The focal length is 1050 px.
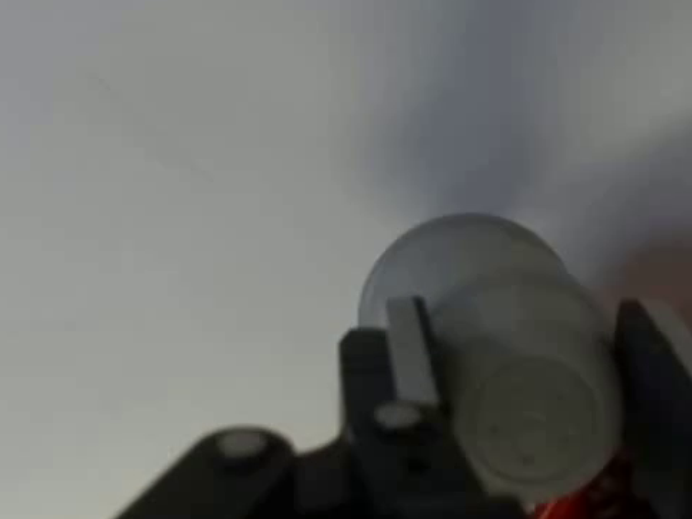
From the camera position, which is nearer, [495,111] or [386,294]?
[386,294]

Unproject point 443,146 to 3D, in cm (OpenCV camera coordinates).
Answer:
(2.4, -2.8, 25.8)

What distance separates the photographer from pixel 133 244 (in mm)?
268

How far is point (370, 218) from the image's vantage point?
0.868 ft

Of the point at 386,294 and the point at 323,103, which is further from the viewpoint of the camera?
the point at 323,103

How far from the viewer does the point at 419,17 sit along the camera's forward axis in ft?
0.81

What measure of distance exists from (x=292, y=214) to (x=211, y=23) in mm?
51

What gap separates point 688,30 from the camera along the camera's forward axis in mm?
248

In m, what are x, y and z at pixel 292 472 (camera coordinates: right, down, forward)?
(-0.006, 0.024, 0.119)

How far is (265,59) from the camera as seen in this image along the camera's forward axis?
9.92 inches

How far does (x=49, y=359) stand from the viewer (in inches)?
11.02

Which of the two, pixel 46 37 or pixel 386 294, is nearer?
pixel 386 294

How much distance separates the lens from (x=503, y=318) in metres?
0.17

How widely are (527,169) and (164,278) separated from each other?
0.316 ft

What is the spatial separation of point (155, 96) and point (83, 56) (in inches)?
0.76

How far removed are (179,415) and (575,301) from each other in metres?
0.14

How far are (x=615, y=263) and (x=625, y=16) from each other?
2.42 inches

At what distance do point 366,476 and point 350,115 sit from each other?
0.489 feet

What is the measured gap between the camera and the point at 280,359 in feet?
0.91

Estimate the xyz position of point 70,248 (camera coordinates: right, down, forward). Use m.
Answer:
(-0.071, -0.003, 0.269)

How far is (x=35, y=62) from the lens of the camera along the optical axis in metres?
0.25
